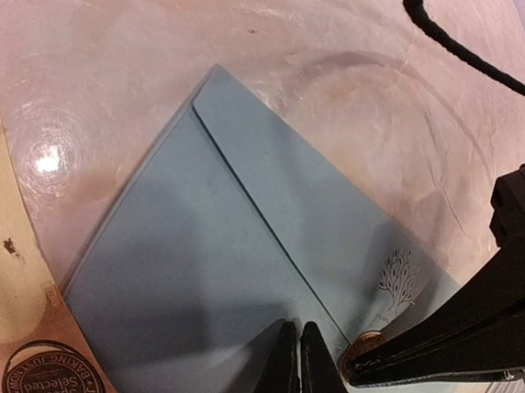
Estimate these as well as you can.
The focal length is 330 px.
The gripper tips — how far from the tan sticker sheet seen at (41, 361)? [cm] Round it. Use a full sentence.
Measured at the fingertips, my distance to the tan sticker sheet seen at (41, 361) is 8 cm.

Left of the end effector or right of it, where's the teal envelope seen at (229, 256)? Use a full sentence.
The side of the gripper that the teal envelope seen at (229, 256) is on is the left.

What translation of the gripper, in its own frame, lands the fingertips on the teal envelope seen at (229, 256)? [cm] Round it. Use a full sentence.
The fingertips will meet the teal envelope seen at (229, 256) after a gripper-frame move of 2 cm left, 3 cm up and 1 cm forward.

